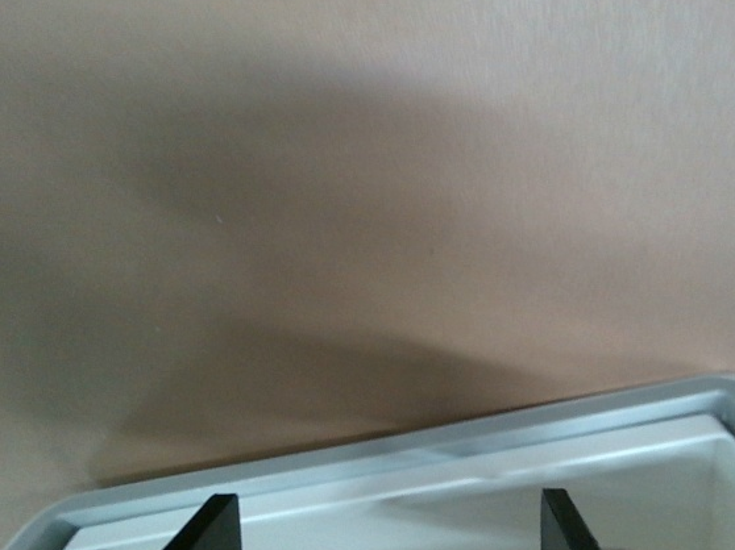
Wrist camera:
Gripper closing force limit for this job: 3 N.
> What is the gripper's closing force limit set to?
3 N
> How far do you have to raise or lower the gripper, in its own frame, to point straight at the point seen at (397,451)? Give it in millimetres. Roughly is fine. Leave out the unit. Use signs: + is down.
-8
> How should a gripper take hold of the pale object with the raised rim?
Close the fingers gently on its raised rim and keep it level while moving it.
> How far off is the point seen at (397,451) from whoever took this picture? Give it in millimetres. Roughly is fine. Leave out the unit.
188
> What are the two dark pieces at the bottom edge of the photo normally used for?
Gripping and holding objects
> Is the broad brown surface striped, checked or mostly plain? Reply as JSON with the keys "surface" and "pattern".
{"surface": "brown", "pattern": "mostly plain"}
